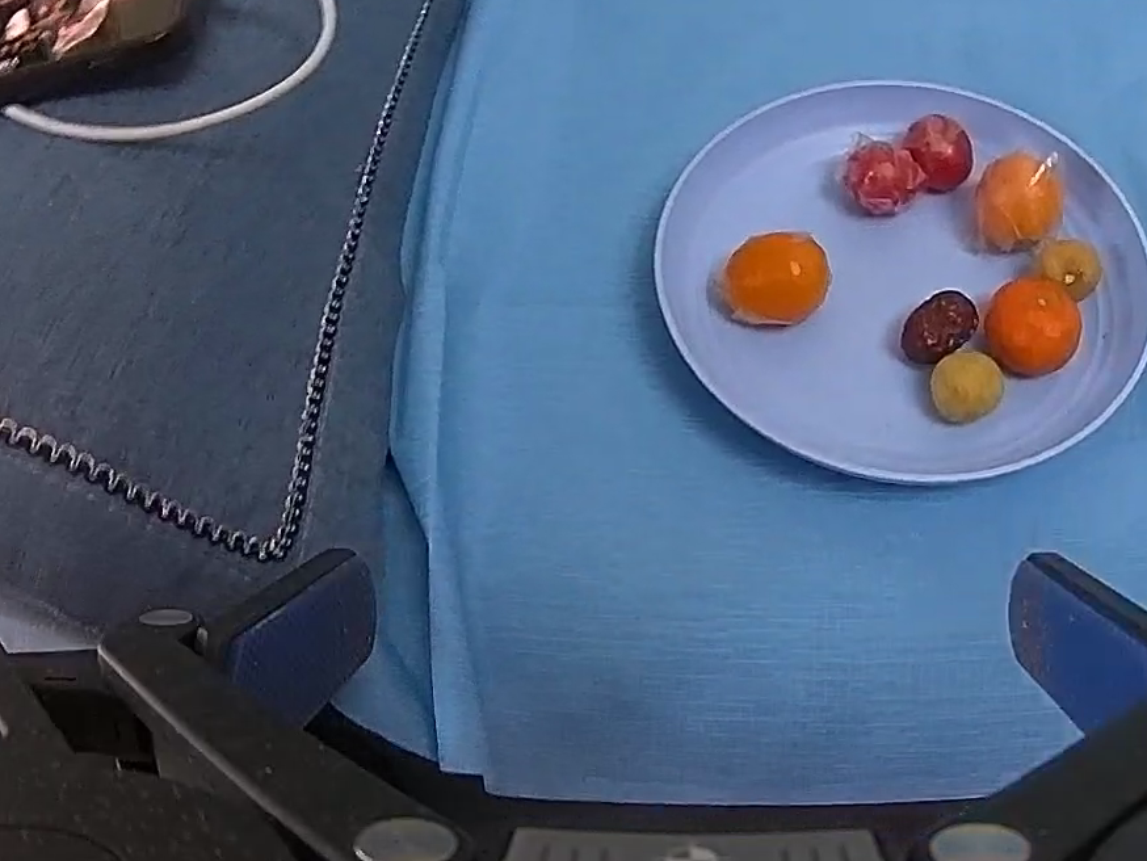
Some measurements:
The real width of the lone orange tangerine at (777, 278) is roughly 4.2 centimeters.
The lone orange tangerine at (777, 278) is at a depth of 35.7 centimeters.
Comparing the blue sheet at (729, 0) and the denim-blue armrest at (112, 289), the smaller distance from the camera belongs to the denim-blue armrest.
As the crow flies, the dark red jujube at (941, 324) to the lone orange tangerine at (777, 278) is 6.2 centimeters.
A straight line from the denim-blue armrest at (112, 289) to the blue sheet at (729, 0) would be 35.4 centimeters long.
